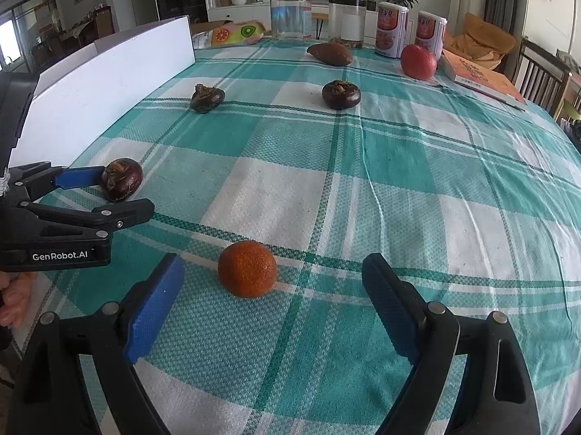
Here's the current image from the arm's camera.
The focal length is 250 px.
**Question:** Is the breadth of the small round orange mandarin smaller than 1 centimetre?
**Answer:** no

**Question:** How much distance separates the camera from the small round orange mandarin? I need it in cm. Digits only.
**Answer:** 12.0

